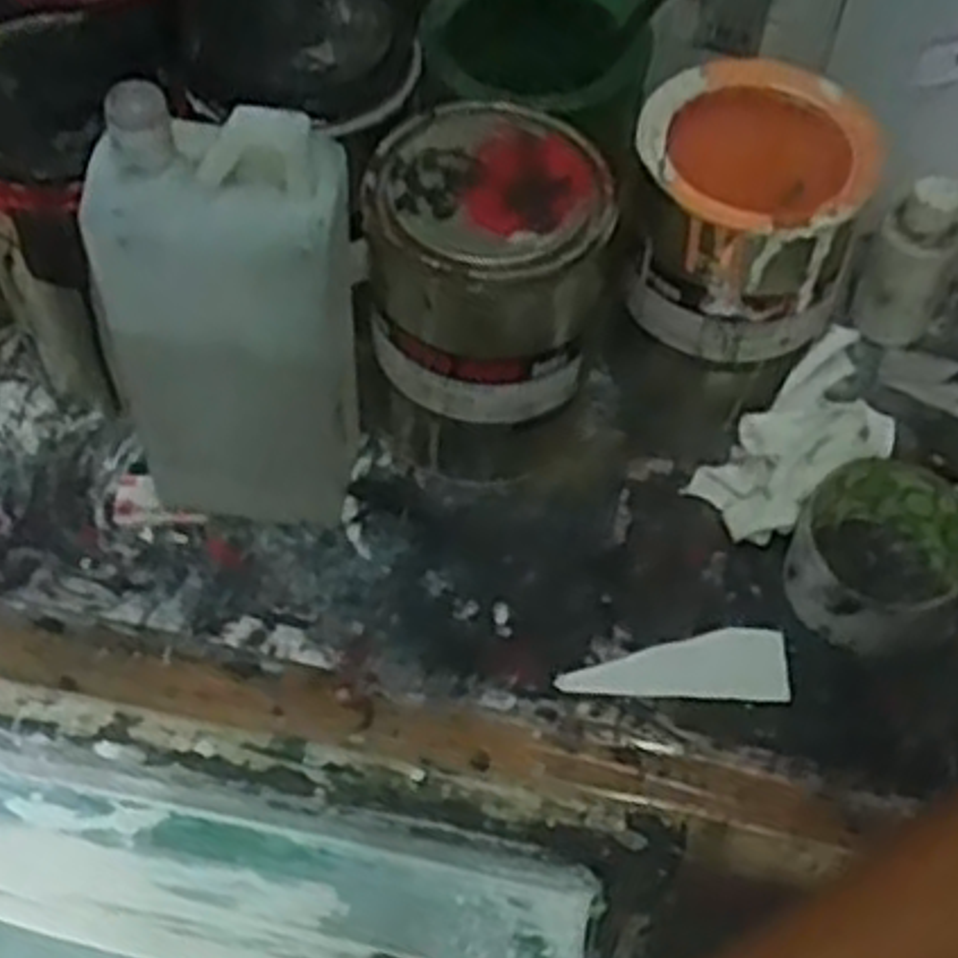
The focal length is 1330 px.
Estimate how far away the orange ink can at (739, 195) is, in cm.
63.0
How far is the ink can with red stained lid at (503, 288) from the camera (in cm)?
63.4
